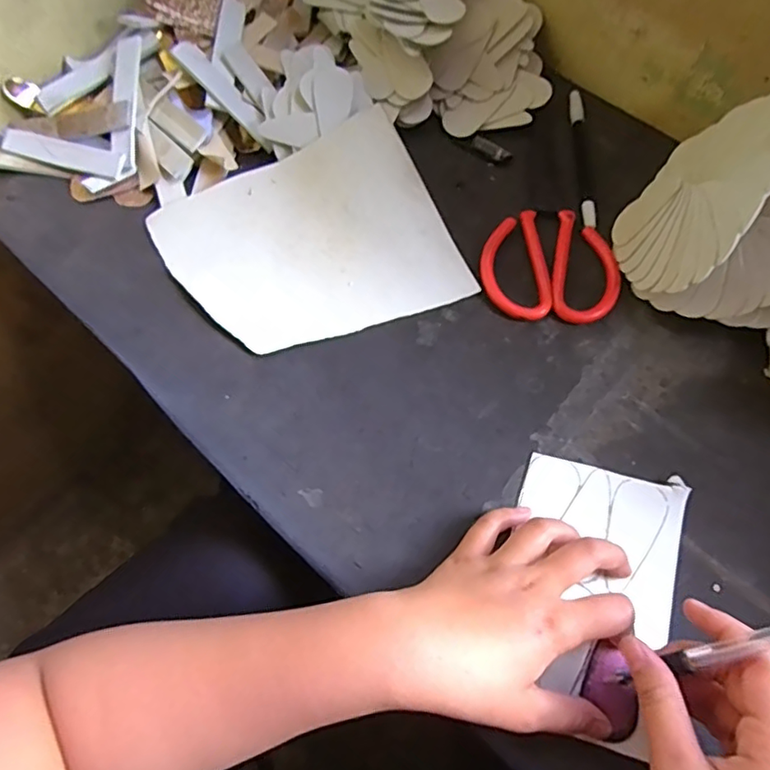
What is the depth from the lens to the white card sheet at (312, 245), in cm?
39.8
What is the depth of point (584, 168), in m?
0.458
